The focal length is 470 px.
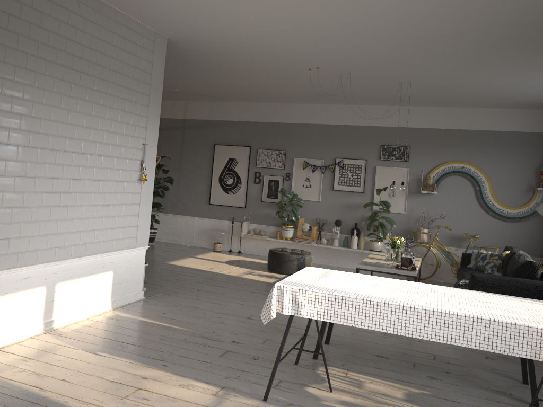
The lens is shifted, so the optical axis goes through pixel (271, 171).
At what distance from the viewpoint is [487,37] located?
14.7ft

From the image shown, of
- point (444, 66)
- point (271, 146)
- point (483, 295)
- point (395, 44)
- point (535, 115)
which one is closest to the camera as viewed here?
point (483, 295)

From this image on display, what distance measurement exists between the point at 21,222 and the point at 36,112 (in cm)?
89

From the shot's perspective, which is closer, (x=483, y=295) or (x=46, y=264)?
(x=483, y=295)

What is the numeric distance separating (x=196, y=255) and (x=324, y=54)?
4599 mm

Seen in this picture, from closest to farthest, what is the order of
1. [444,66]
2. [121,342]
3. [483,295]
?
[483,295], [121,342], [444,66]

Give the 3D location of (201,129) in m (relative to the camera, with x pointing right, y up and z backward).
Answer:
(-1.46, 0.88, -9.76)

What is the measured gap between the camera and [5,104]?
3.49 meters

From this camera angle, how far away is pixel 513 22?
13.4ft

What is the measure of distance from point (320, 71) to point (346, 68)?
1.43 ft

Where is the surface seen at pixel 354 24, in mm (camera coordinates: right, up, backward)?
(787, 1394, -4451)

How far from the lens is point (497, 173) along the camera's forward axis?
7819 mm

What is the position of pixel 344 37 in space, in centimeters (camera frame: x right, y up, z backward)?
(76, 139, -487)

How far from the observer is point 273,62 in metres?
6.13

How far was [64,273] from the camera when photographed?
421 cm

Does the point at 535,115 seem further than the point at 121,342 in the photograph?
Yes

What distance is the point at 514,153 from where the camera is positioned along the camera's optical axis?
25.4ft

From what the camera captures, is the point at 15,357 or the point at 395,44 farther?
the point at 395,44

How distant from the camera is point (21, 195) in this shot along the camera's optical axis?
3.68 m

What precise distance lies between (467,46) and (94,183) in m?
3.97

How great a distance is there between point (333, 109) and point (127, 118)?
15.9 ft

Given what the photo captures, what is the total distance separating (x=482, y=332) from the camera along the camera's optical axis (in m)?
2.62

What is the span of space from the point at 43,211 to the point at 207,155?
5.85m
